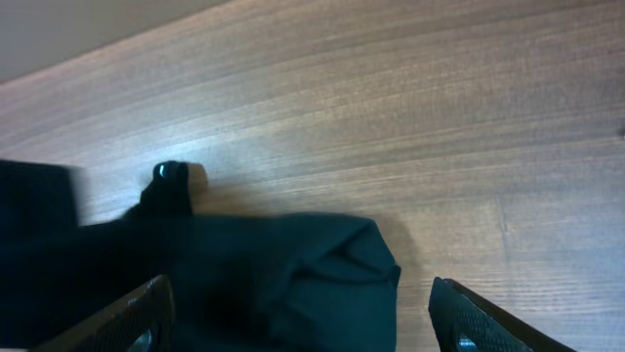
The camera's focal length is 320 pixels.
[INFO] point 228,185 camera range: 36.0 cm.
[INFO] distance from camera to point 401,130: 31.4 cm.
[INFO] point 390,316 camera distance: 29.0 cm.
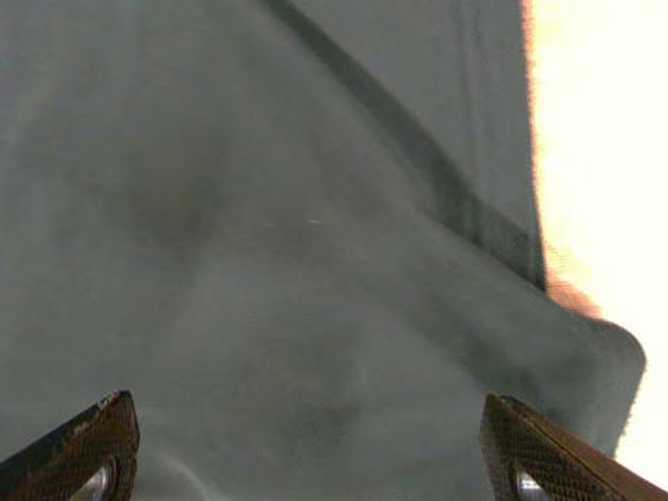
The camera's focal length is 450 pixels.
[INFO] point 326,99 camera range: 16.3 cm.
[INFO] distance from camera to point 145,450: 21.4 cm.
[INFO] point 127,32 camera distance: 17.3 cm.
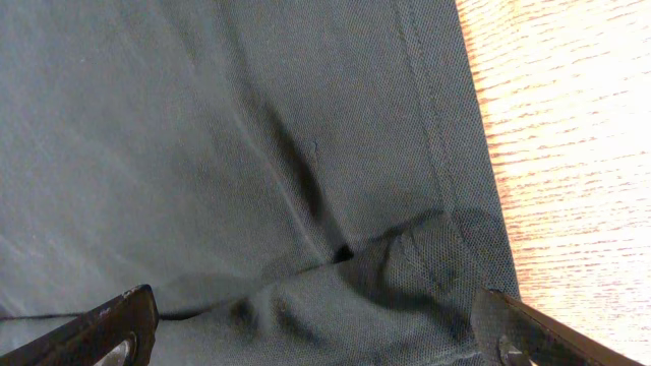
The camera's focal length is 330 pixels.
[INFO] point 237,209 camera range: 16.4 cm.
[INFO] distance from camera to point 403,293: 13.5 cm.
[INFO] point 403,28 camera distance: 12.0 cm.
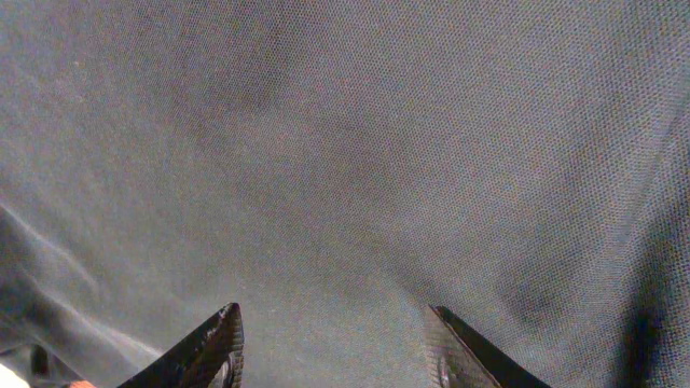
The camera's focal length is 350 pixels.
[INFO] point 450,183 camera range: 11.4 cm.
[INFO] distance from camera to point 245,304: 17.0 cm.
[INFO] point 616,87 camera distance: 8.9 cm.
